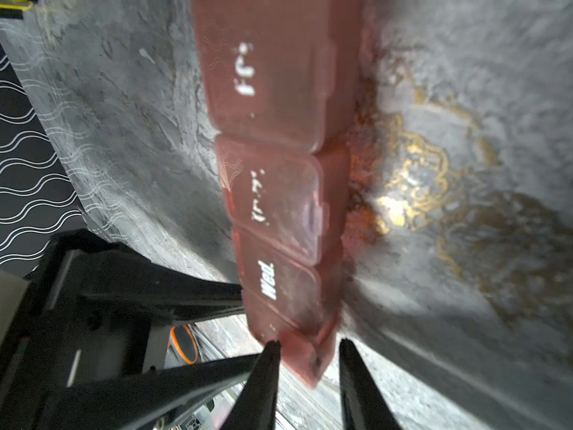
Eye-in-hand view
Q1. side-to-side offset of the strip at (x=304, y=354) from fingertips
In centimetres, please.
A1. 0.1 left

